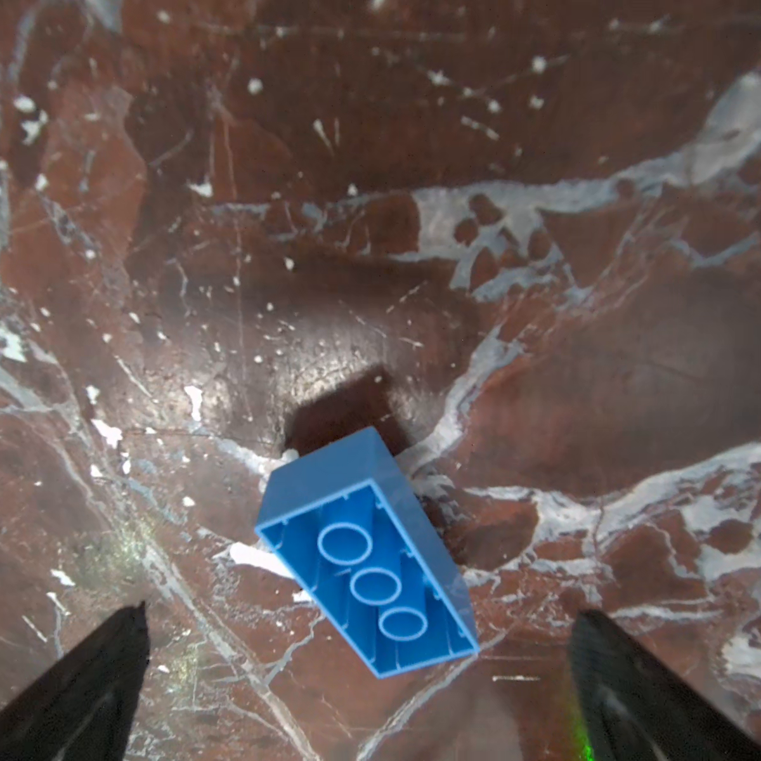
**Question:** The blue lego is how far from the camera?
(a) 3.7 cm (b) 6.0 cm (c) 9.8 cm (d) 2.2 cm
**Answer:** (c)

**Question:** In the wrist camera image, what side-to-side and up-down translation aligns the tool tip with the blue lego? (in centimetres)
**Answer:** left by 0.0 cm; up by 1.6 cm

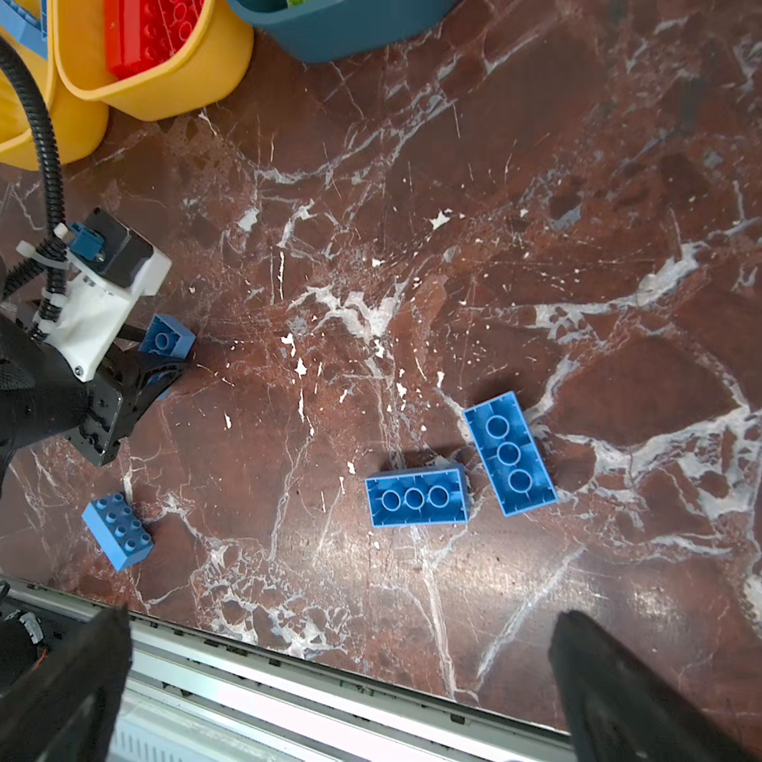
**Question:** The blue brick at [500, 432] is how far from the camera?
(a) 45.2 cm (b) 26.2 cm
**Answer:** (b)

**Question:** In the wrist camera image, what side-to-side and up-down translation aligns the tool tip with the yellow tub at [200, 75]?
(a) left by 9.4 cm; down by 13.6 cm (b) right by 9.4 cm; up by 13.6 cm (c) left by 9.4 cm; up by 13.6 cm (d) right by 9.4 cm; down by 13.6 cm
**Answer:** (c)

